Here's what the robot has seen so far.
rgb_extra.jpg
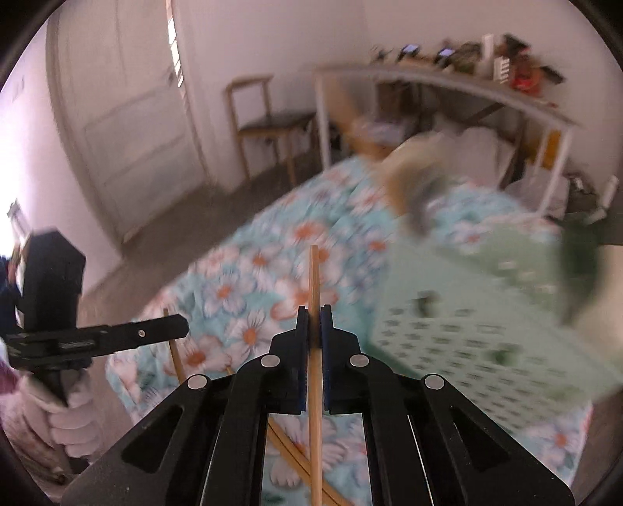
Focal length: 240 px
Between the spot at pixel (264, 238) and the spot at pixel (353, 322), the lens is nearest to the spot at pixel (353, 322).
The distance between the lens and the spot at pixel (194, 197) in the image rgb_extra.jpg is 1460mm.
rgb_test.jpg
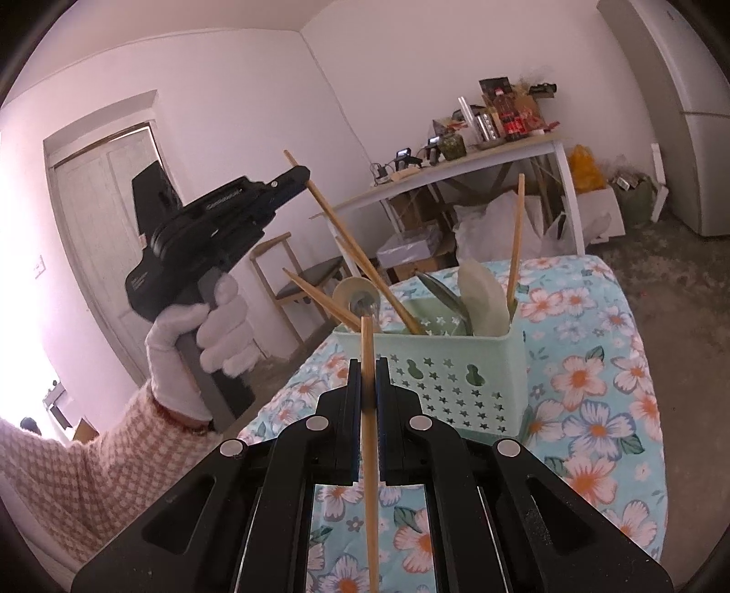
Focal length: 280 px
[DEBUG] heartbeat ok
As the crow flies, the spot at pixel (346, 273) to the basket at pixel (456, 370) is 1594mm.
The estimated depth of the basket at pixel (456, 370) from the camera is 209mm.
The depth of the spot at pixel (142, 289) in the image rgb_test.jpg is 136mm.
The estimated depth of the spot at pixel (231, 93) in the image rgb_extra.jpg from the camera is 1044mm.
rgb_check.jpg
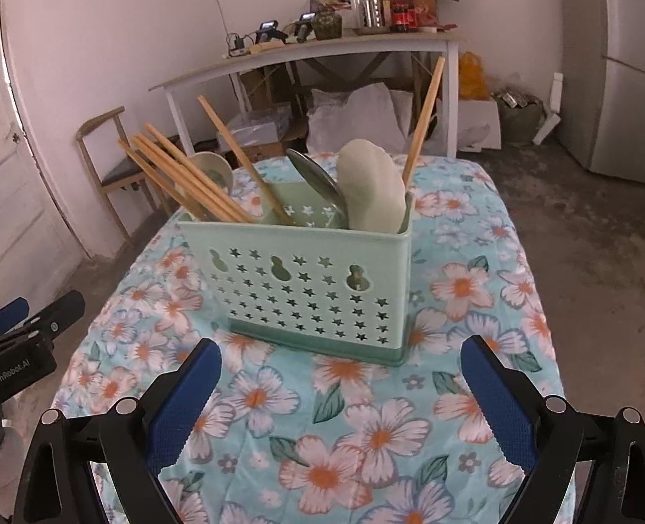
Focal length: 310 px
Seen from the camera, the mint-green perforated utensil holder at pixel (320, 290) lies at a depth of 222mm.
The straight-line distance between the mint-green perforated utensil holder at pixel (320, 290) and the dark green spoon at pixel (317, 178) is 80mm.
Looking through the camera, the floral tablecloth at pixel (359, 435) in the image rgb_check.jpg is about 210mm away.
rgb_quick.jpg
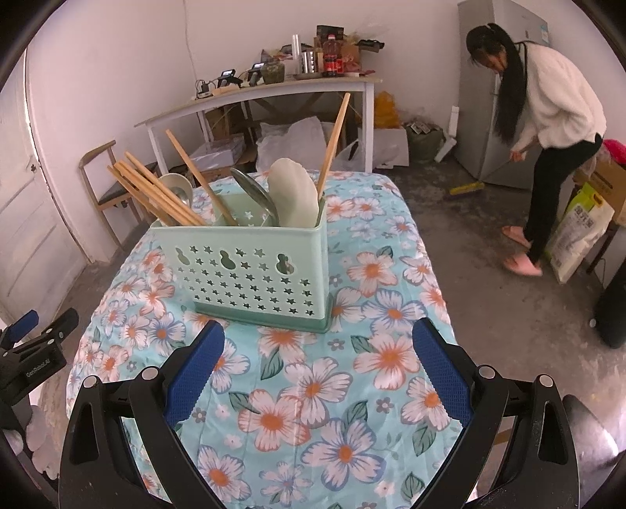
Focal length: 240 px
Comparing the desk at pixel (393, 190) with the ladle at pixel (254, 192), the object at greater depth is the desk.
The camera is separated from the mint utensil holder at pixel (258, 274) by 220mm.
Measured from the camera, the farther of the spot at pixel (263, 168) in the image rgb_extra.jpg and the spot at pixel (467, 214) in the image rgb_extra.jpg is the spot at pixel (263, 168) in the image rgb_extra.jpg.
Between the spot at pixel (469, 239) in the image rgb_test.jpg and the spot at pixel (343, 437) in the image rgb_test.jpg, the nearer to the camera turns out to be the spot at pixel (343, 437) in the image rgb_test.jpg.
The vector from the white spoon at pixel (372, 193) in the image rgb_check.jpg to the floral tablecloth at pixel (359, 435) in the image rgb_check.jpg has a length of 180mm.
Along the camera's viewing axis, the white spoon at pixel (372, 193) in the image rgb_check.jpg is 195mm out.
